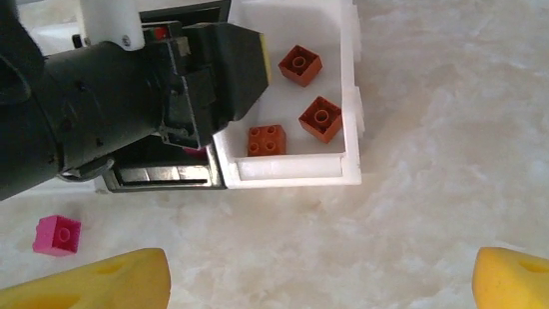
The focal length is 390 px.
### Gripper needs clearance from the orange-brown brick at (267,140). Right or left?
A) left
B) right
B

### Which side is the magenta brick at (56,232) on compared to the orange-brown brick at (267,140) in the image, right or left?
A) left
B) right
A

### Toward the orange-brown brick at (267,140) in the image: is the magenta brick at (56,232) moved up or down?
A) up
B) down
A

